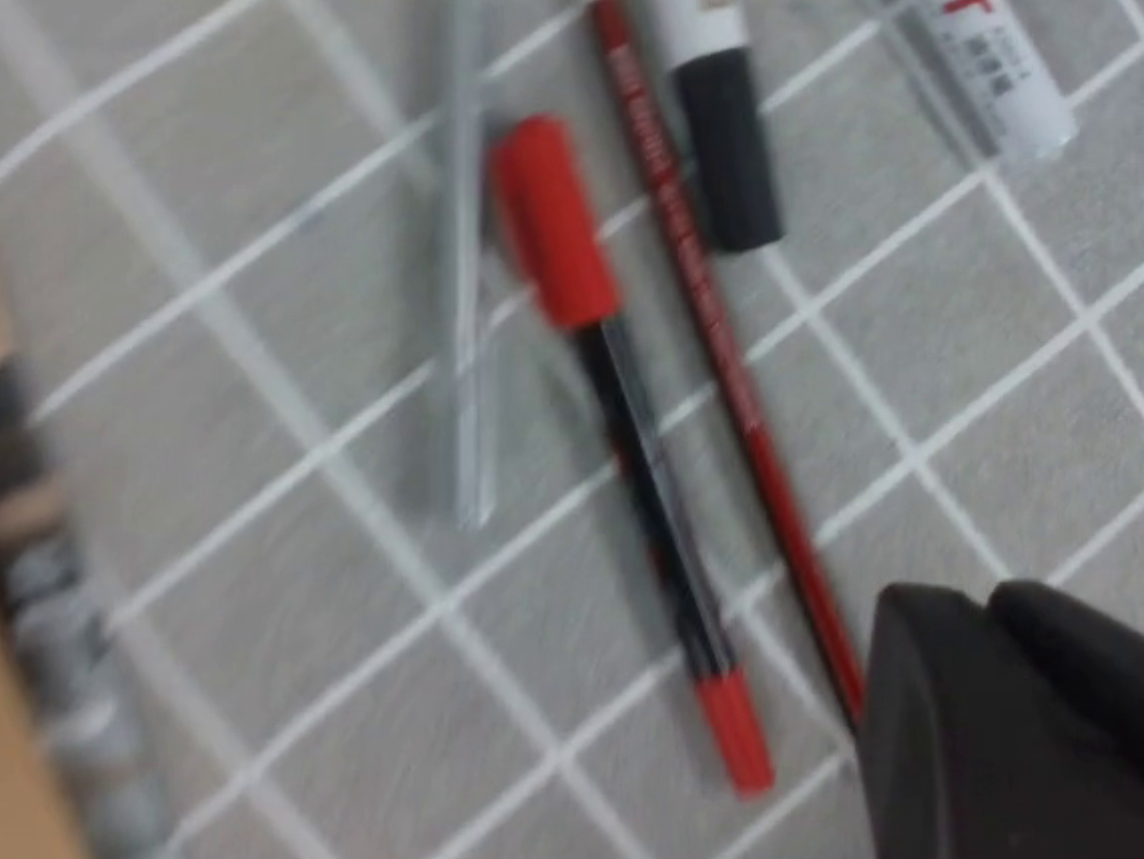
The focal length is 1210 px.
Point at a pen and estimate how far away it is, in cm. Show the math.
Location: (532, 169)
Edges: (518, 124), (732, 781)
Size in the image = √((732 − 518)² + (781 − 124)²) = 691 px
Physical size ≈ 13.8 cm
Depth = focal length × physical size / size in the image = 1210 × 13.8 / 691 = 24.2 cm
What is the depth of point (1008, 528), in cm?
26.0
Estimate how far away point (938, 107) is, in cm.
25.7
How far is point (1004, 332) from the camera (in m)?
0.26
